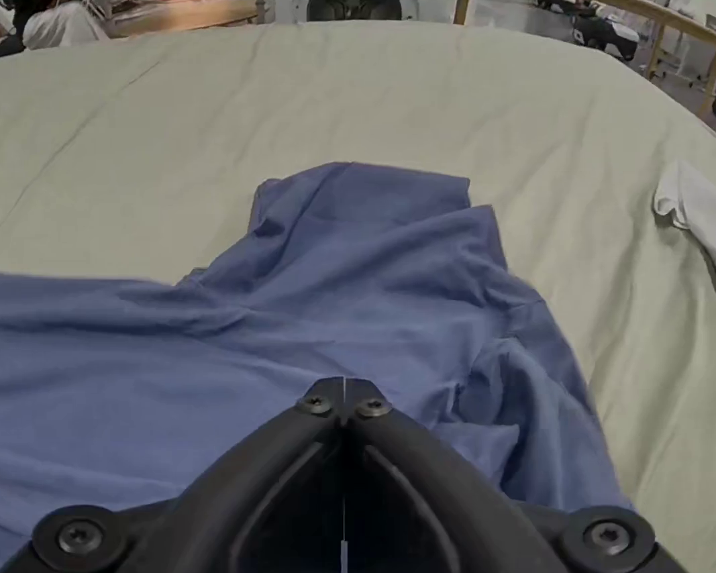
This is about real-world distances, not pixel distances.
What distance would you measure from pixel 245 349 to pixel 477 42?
2.314ft

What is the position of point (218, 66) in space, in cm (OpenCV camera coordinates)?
(-21.3, -32.6, 48.2)

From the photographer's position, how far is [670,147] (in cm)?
39.8

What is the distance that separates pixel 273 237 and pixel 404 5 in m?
1.29

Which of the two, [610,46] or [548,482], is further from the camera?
[610,46]

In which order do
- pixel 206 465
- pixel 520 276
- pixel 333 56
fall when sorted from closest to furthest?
pixel 206 465, pixel 520 276, pixel 333 56

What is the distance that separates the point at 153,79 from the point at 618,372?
2.112 feet

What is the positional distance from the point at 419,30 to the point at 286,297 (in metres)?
0.68

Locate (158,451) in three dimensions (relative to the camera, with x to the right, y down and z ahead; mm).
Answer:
(-103, 92, 175)

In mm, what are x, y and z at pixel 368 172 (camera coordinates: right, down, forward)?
(9, -88, 286)

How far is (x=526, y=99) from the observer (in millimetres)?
443

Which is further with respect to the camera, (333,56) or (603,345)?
(333,56)

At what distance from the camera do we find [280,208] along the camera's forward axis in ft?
0.85

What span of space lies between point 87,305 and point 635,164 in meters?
0.55

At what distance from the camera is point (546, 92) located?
0.47 m

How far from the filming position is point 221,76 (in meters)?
0.45

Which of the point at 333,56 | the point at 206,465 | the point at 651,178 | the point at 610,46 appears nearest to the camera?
the point at 206,465

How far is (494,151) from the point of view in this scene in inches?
13.91

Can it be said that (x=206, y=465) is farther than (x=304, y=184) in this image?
No

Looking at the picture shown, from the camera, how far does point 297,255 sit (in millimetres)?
253

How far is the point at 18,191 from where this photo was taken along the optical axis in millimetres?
284

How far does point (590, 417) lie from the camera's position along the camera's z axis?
17.6 centimetres

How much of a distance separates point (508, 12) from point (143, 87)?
572.2 cm
